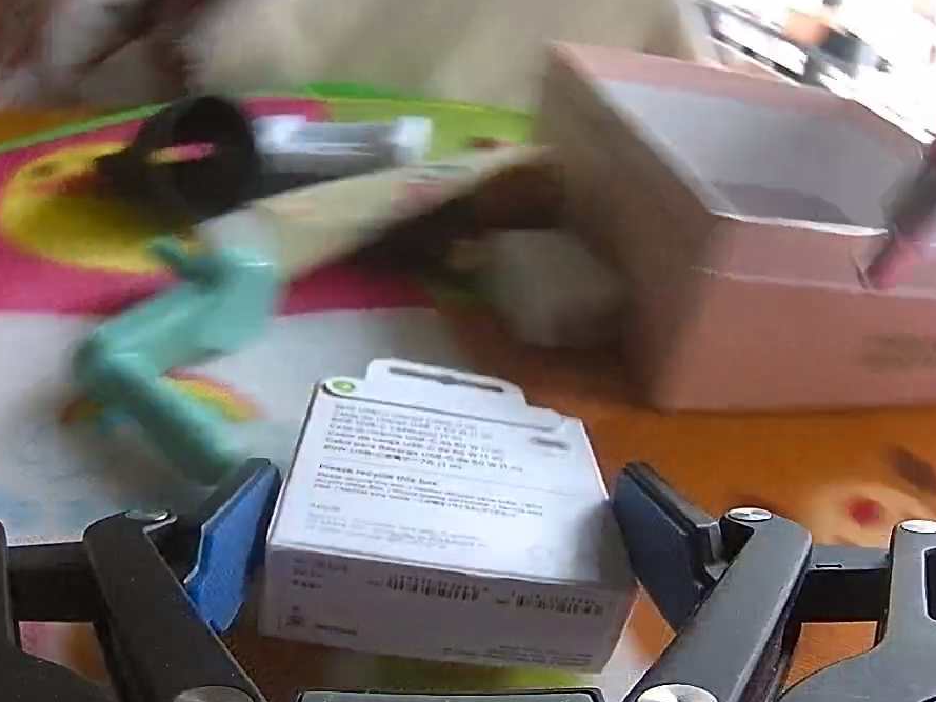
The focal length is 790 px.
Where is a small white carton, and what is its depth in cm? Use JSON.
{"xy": [443, 520], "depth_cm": 12.3}
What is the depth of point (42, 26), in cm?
42.7
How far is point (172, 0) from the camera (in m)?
0.450
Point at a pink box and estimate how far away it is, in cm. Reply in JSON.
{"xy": [765, 306], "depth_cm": 22.3}
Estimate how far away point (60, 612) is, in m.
0.082
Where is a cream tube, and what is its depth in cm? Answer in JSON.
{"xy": [303, 231], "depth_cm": 24.8}
